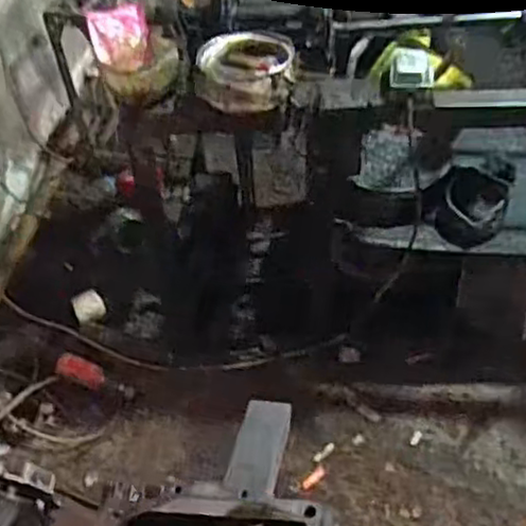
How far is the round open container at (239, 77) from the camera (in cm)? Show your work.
Endpoints: (194, 75), (295, 75)
Physical span ≈ 18.7 cm
Apparent span = 295 − 194 = 101 px
Focal length ≈ 740 px
Depth = focal length × physical span / apparent span = 740 × 18.7 / 101 = 137.0 cm
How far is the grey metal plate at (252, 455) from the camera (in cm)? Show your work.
Endpoints: (271, 401), (248, 497)
Physical span ≈ 12.3 cm
Apparent span = √((271 − 248)² + (497 − 401)²) = 99 px
Depth = focal length × physical span / apparent span = 740 × 12.3 / 99 = 91.9 cm
